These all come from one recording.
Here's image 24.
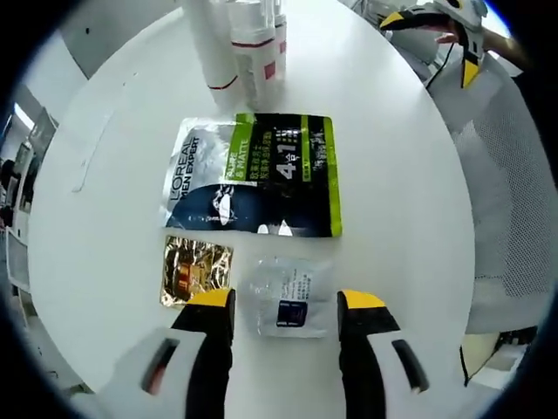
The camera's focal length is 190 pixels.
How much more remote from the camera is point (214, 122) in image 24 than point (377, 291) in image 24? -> around 1.5 inches
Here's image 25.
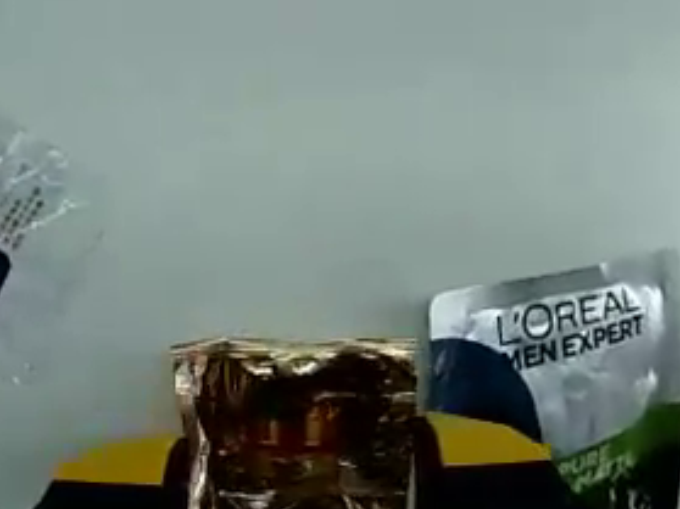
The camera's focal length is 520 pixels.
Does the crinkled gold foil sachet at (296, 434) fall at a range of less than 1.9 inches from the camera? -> no
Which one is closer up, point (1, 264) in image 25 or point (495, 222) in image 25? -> point (1, 264) in image 25
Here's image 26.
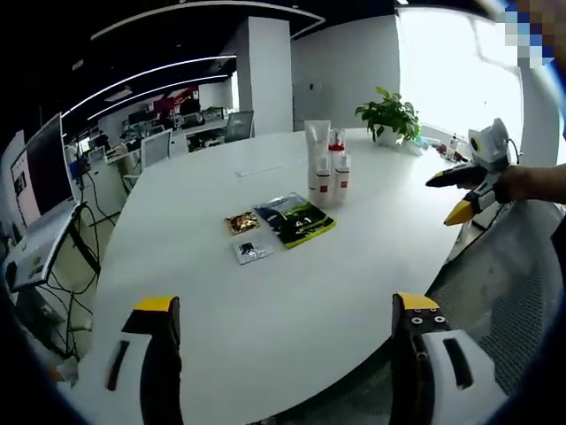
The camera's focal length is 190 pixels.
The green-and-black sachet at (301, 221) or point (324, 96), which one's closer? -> the green-and-black sachet at (301, 221)
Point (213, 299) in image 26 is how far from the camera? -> around 9.2 inches
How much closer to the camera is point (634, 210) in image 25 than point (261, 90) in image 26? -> 91.0 inches
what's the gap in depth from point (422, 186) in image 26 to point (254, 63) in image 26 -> around 66.3 inches
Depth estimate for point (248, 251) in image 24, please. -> around 5.4 inches
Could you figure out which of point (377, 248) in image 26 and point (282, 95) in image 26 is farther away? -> point (282, 95) in image 26
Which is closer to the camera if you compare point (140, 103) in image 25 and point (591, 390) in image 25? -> point (140, 103) in image 25
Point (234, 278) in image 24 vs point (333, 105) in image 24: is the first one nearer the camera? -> yes
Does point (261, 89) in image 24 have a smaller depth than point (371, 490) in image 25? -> no
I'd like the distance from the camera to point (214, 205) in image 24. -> around 5.6 inches
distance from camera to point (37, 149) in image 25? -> around 5.0 inches
